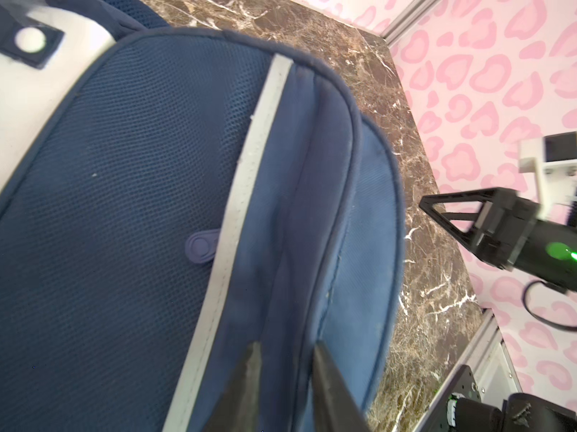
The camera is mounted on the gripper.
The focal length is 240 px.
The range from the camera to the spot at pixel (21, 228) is 10.7 centimetres.
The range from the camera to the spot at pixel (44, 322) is 10.2 centimetres.
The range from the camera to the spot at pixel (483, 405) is 39.0 centimetres.
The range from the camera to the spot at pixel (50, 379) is 9.8 centimetres.
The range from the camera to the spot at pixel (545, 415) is 33.0 centimetres.
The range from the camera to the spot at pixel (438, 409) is 40.4 centimetres.
